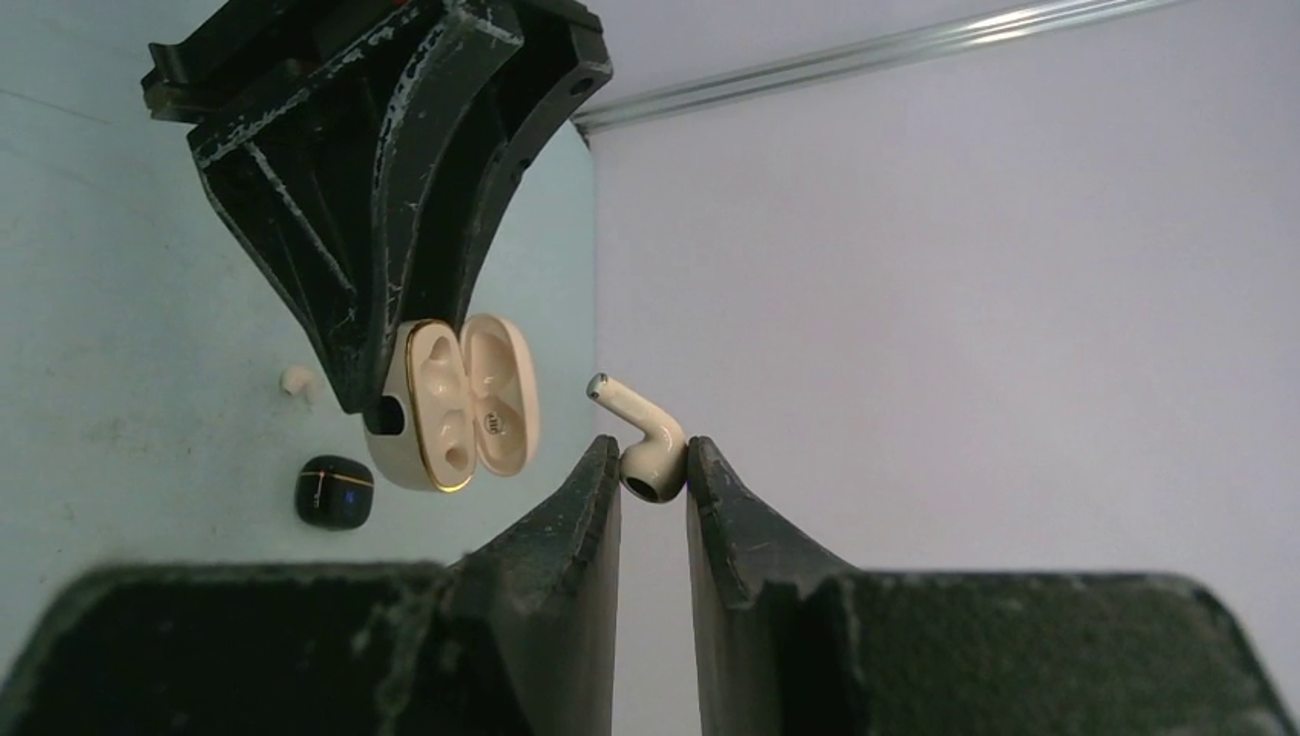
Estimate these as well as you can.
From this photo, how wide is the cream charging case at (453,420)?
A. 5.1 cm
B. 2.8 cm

A.

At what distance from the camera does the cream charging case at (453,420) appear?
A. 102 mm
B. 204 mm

B.

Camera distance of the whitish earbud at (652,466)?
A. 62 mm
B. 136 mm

B.

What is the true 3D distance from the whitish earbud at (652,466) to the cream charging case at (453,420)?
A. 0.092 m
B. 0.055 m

A.

